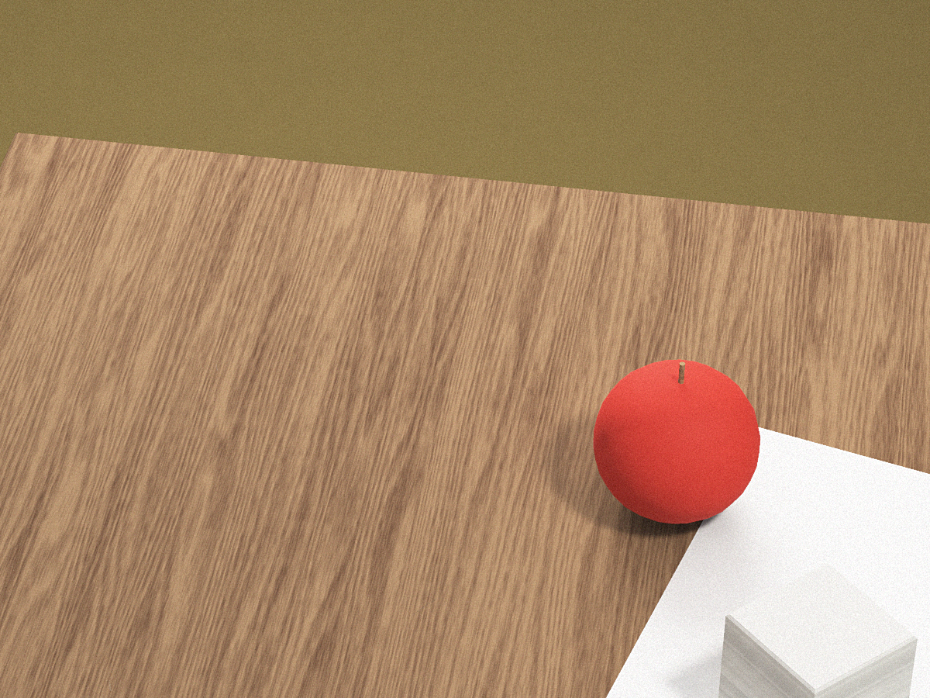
Depth-wise, which is further back, point (301, 81) or point (873, 618)? Answer: point (301, 81)
Determine whether point (318, 49) or point (850, 595) is closer to the camera. Answer: point (850, 595)
Distance of point (25, 128) from camera < 2 m? Answer: No
What is the depth value of point (758, 644) in m? Leave out the unit. Answer: 1.27
